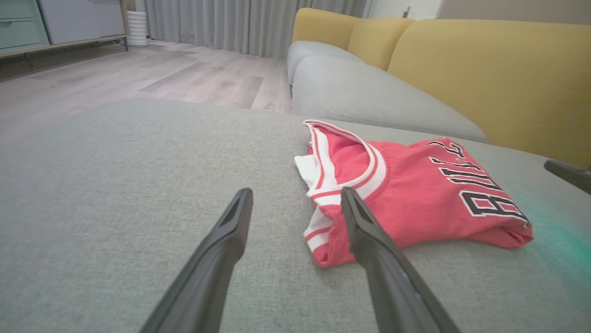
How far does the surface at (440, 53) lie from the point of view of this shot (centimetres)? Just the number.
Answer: 101.6
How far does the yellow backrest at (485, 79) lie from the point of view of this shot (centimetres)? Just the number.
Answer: 76.5
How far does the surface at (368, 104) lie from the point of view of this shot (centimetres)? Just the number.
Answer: 65.5
